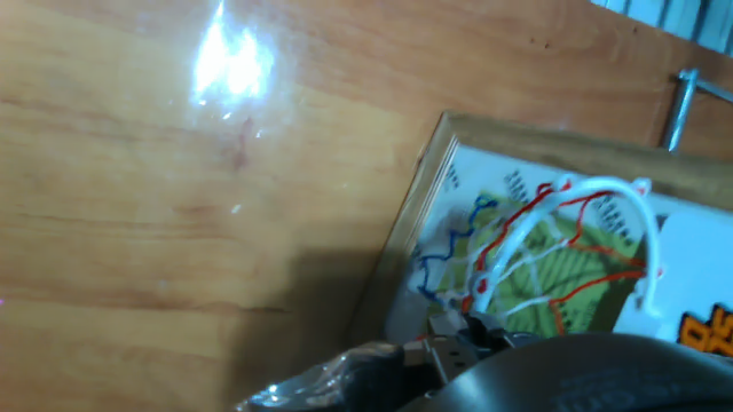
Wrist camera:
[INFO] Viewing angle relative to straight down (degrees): 13
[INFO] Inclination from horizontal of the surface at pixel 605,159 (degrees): 64
